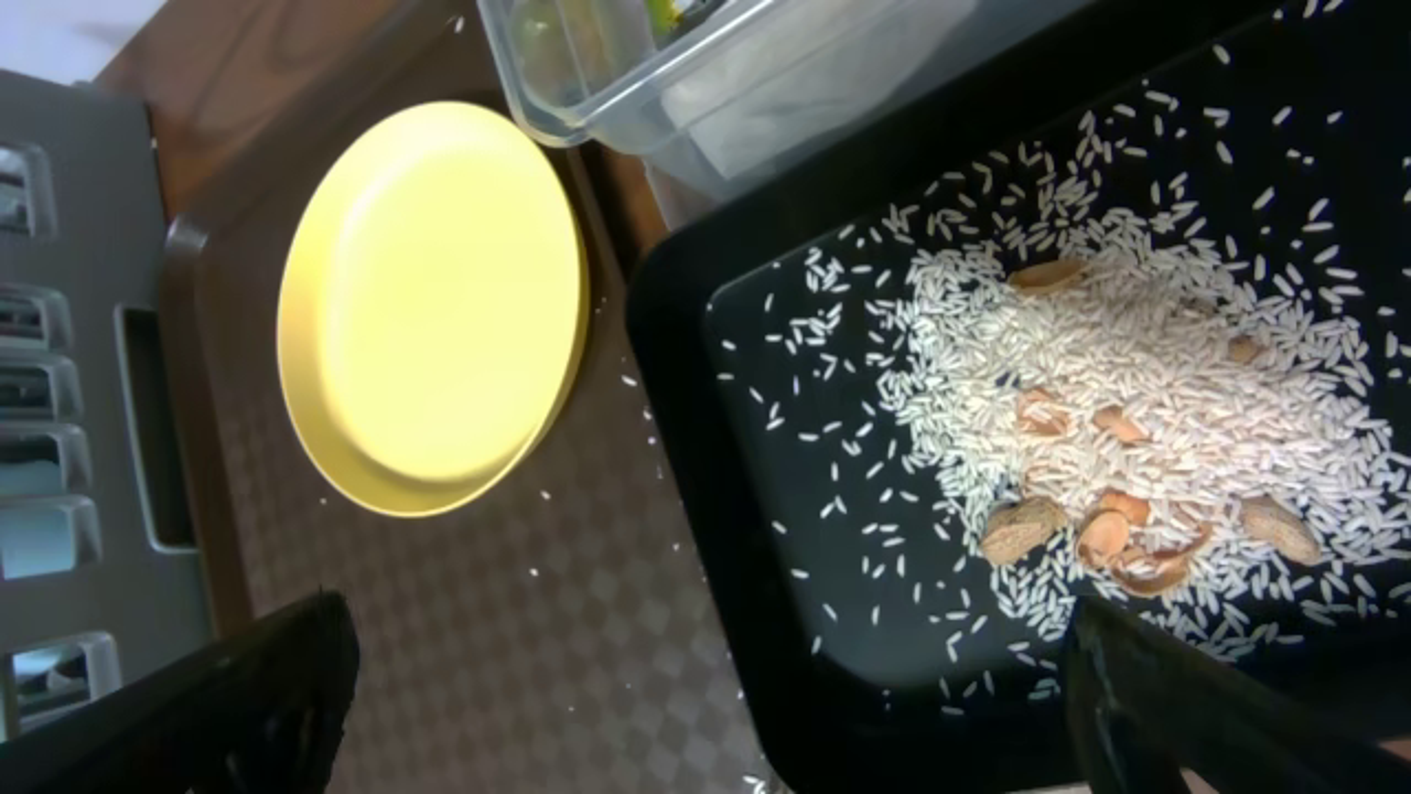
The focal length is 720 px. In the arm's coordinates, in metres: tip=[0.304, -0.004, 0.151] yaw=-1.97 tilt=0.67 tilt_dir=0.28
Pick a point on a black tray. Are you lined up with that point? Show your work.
Black tray: at (860, 735)
Where the gripper would land if it went straight down: (914, 535)
Offset right in the picture ≈ -0.018 m
Offset up in the picture ≈ -0.067 m
Picture right, in the arm's axes = (cos(yaw), sin(yaw)) = (cos(-1.97), sin(-1.97)) = (-0.389, -0.921)
Picture up, in the arm's axes = (-sin(yaw), cos(yaw)) = (0.921, -0.389)
Move = offset right × picture right + offset up × picture up = -0.018 × (-0.389, -0.921) + (-0.067) × (0.921, -0.389) = (-0.055, 0.043) m
New position = tip + move = (0.304, -0.004) + (-0.055, 0.043) = (0.249, 0.039) m
Distance to move = √((-0.055)² + 0.043²) = 0.070 m
Lined up (within 0.02 m)? 0.070 ≥ 0.02, so no
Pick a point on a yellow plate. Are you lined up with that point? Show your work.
Yellow plate: at (433, 296)
Where the gripper would land if it went straight down: (914, 535)
Offset right in the picture ≈ -0.216 m
Offset up in the picture ≈ 0.097 m
Picture right, in the arm's axes = (cos(yaw), sin(yaw)) = (cos(-1.97), sin(-1.97)) = (-0.389, -0.921)
Picture up, in the arm's axes = (-sin(yaw), cos(yaw)) = (0.921, -0.389)
Move = offset right × picture right + offset up × picture up = -0.216 × (-0.389, -0.921) + 0.097 × (0.921, -0.389) = (0.173, 0.161) m
New position = tip + move = (0.304, -0.004) + (0.173, 0.161) = (0.477, 0.157) m
Distance to move = √(0.173² + 0.161²) = 0.236 m
Lined up (within 0.02 m)? 0.236 ≥ 0.02, so no
